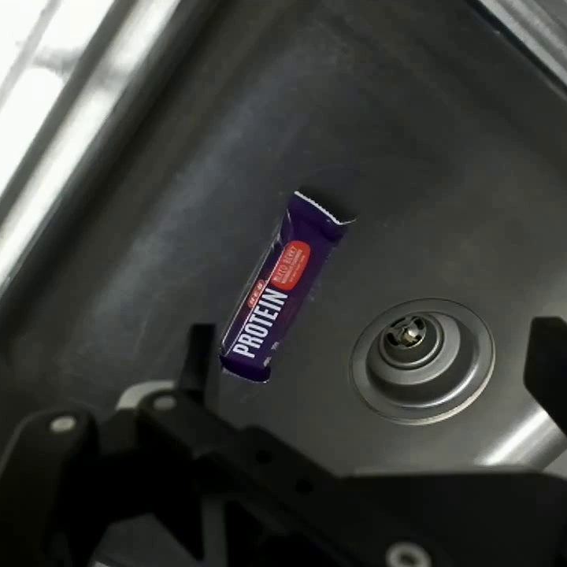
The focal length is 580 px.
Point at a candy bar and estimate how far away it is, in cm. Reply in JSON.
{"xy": [279, 291], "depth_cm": 40.9}
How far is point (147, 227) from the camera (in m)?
0.379
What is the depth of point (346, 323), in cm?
44.0
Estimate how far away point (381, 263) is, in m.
0.421
